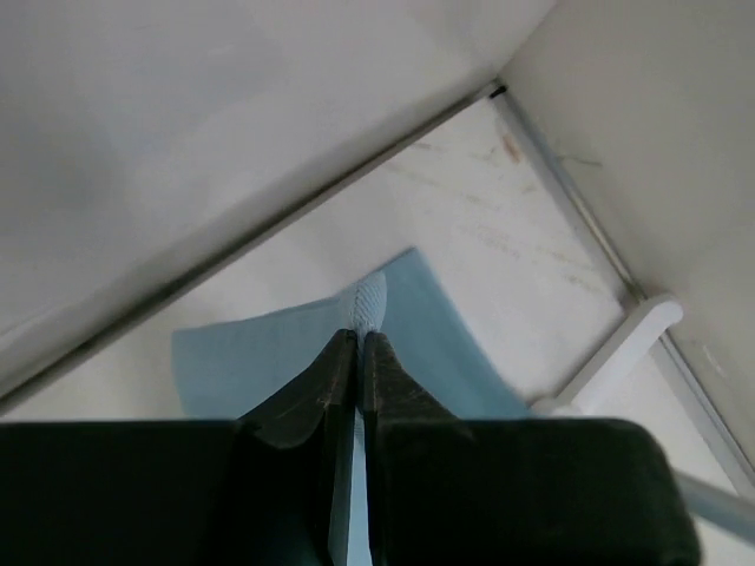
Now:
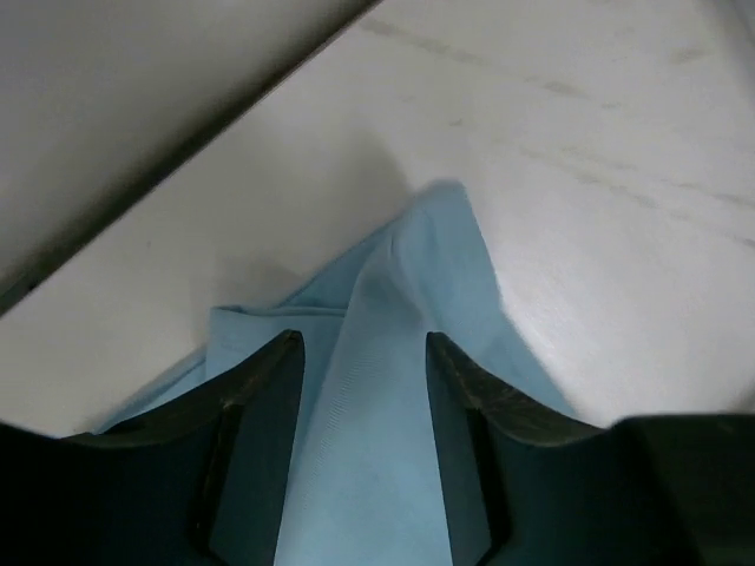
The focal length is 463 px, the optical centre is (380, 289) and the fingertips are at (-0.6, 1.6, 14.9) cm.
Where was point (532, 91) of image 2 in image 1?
[462, 199]
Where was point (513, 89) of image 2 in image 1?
[453, 197]
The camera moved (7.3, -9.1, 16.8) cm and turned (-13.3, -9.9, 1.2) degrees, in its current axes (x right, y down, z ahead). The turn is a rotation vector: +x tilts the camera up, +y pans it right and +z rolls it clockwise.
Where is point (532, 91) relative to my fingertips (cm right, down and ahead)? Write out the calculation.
Same point in image 1: (462, 199)
Lens distortion: small, but the point shifts too little to triangulate reliably
Depth ≈ 23.1 cm
Right of the camera = (x - centre x) * depth / focal length = (532 - 380) * 23.1 / 463 = 7.6 cm
Down from the camera = (y - centre y) * depth / focal length = (91 - 289) * 23.1 / 463 = -9.9 cm
Offset = (right, down, depth) - fingertips = (7.6, -9.9, 23.1) - (-0.6, 1.6, 14.9) = (8.2, -11.5, 8.2) cm
Between the fingers? no
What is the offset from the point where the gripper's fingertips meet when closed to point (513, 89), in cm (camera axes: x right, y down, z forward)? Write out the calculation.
Same point in image 1: (453, 197)
Lens distortion: small, but the point shifts too little to triangulate reliably
Depth ≈ 23.0 cm
Right of the camera ≈ 6.7 cm
Down from the camera ≈ -10.1 cm
Offset = (right, down, depth) - fingertips = (6.7, -10.1, 23.0) - (-0.6, 1.6, 14.9) = (7.3, -11.7, 8.1) cm
Between the fingers? no
